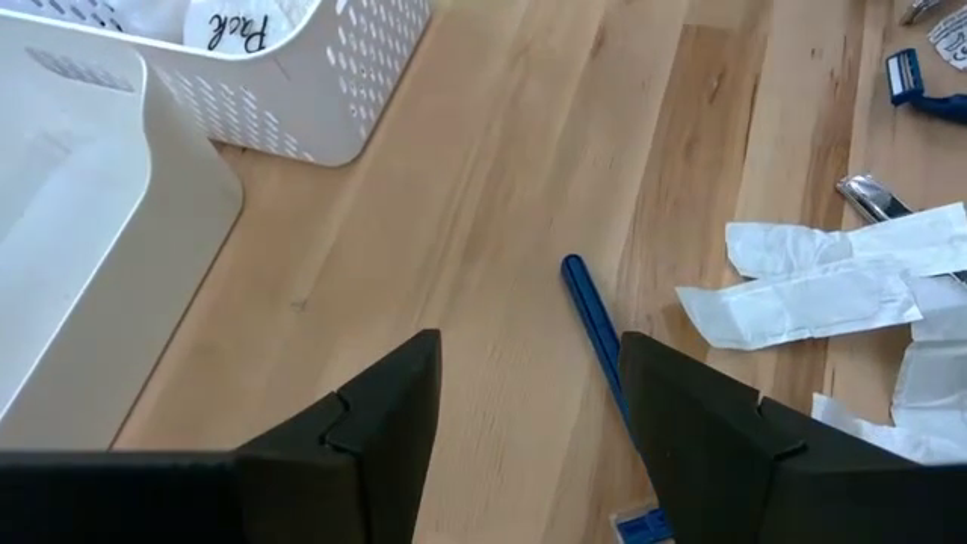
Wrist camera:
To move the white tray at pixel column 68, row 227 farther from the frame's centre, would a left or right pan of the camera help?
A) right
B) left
A)
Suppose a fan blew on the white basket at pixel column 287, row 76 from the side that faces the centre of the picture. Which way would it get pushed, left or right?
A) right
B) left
B)
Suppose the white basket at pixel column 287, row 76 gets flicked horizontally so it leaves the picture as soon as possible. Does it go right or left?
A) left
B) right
A)
